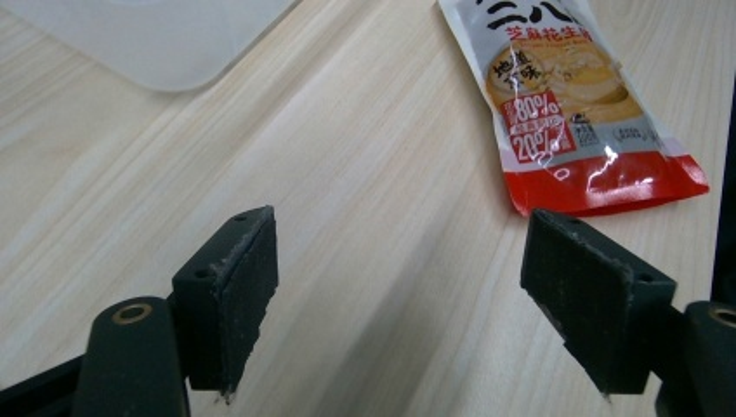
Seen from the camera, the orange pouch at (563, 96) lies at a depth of 159 mm.
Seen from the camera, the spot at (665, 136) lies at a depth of 178 mm.
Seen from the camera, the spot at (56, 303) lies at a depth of 119 mm.
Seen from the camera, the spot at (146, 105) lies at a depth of 153 mm.
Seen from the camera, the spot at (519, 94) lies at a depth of 162 mm.
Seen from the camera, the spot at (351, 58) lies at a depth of 178 mm.
